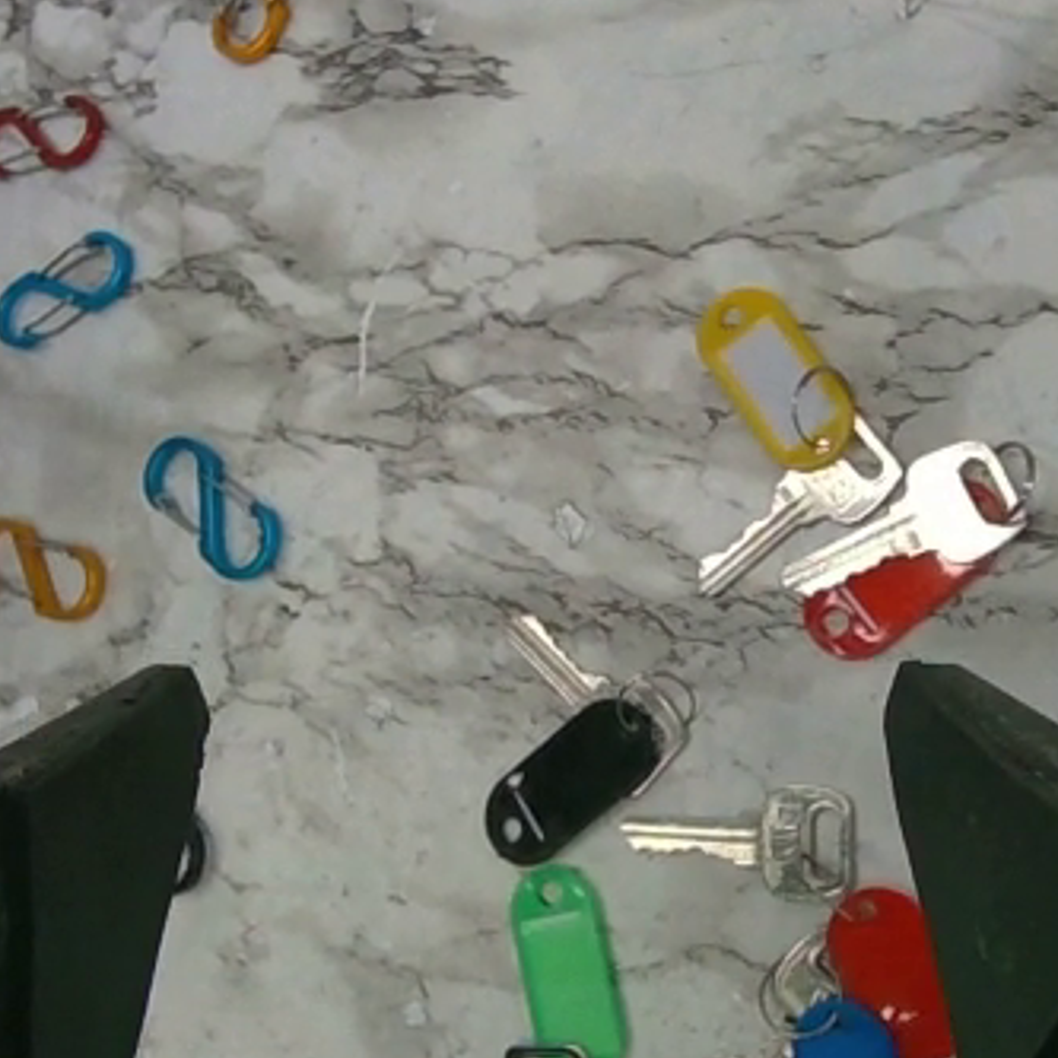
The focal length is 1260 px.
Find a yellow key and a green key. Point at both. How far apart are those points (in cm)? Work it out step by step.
Yellow key: at (789, 392), depth ≈ 28.4 cm
Green key: at (554, 907), depth ≈ 28.7 cm
Difference in the image plane ≈ 12.9 cm
Depth difference = 28.7 − 28.4 = 0.3 cm
Distance = √(difference in the image plane² + depth difference²) = √(12.9² + 0.3²) = 12.9 cm
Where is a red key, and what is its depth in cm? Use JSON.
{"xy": [881, 948], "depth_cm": 25.7}
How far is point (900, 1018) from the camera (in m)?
0.25
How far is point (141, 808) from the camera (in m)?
0.13
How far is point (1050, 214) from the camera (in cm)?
26.9
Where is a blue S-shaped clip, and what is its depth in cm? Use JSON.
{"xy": [217, 487], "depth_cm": 34.2}
